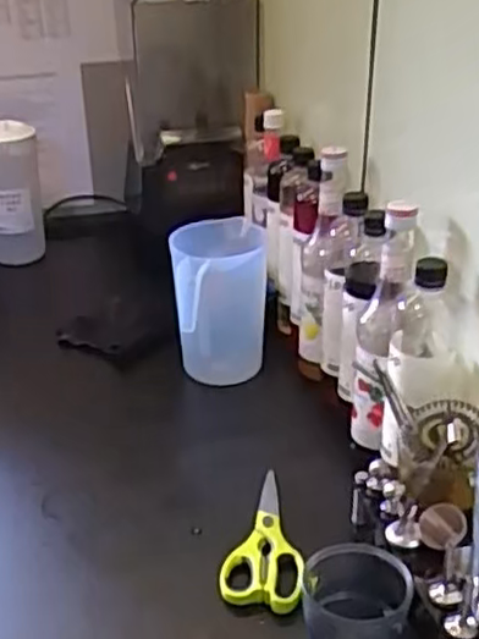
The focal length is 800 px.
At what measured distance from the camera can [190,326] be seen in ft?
3.380

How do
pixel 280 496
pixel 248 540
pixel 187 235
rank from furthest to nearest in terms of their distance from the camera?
1. pixel 187 235
2. pixel 280 496
3. pixel 248 540

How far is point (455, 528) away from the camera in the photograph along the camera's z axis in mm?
735

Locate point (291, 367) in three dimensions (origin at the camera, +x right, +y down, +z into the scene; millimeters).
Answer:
(74, 69, 1140)

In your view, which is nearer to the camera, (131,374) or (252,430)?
(252,430)

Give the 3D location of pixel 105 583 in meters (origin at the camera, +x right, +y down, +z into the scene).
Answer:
(-0.136, 0.270, 0.793)

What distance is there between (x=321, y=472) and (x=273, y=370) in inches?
9.44

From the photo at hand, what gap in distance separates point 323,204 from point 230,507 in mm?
414

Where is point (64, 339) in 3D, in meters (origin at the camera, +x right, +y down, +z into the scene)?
(-0.274, 0.031, 1.236)

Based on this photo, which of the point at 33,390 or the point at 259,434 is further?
the point at 33,390

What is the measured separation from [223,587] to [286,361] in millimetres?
442

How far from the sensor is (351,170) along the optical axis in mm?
1047

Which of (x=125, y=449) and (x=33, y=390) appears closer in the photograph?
(x=125, y=449)

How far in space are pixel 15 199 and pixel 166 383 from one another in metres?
0.494

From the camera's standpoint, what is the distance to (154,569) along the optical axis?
81.0 centimetres

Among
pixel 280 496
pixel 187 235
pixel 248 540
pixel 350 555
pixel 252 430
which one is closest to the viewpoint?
pixel 350 555

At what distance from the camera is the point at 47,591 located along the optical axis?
77.9 cm

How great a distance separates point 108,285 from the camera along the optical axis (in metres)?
1.569

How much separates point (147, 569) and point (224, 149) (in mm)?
819

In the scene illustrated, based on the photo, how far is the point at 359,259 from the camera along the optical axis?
0.953 meters

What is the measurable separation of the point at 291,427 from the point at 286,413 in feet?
0.115

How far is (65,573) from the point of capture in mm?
800

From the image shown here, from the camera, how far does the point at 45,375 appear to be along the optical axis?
120.6 cm
